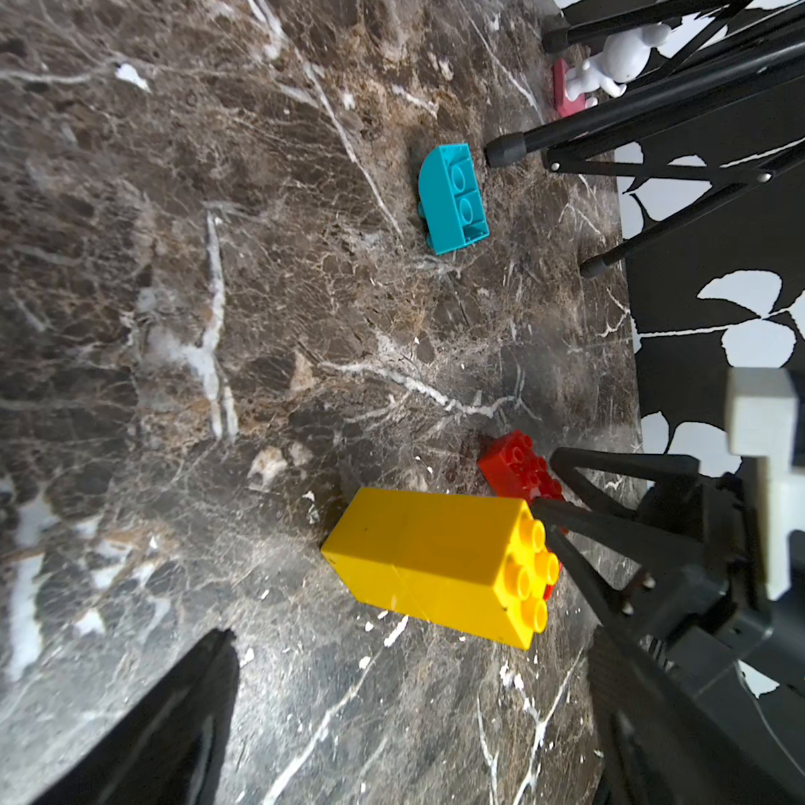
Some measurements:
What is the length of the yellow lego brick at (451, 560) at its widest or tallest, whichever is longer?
8.2 centimetres
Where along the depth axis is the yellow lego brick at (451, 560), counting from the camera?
14.4 centimetres
